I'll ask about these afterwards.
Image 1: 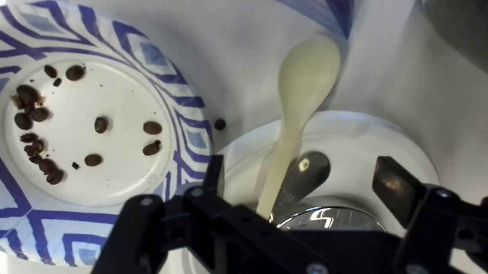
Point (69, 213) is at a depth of 7 inches.
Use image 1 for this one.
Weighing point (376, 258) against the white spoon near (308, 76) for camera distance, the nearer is point (376, 258).
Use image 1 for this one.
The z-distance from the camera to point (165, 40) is 6 inches.
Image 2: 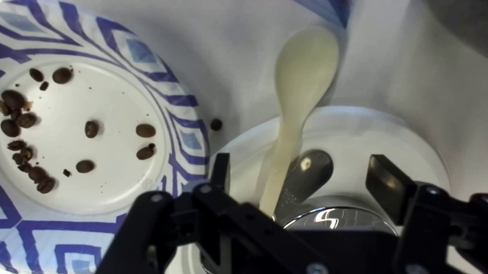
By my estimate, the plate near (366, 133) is 7 inches from the camera.
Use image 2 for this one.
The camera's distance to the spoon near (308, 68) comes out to 7 inches.
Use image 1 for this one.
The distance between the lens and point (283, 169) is 8 inches.
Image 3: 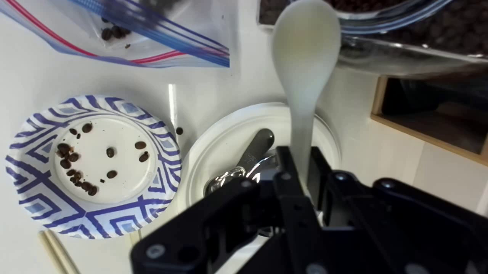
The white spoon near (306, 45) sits 6 inches from the camera.
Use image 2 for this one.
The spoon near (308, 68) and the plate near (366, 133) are 2 inches apart.
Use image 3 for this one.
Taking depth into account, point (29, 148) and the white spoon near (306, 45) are 10 inches apart.
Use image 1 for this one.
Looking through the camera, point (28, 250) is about 6 inches away.
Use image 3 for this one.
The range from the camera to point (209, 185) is 13 inches.
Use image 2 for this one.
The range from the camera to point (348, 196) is 8 inches.
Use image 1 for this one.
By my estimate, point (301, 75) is 7 inches from the camera.
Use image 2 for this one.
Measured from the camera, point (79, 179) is 7 inches away.
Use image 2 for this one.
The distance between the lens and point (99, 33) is 5 inches.
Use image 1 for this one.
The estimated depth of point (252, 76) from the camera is 7 inches.
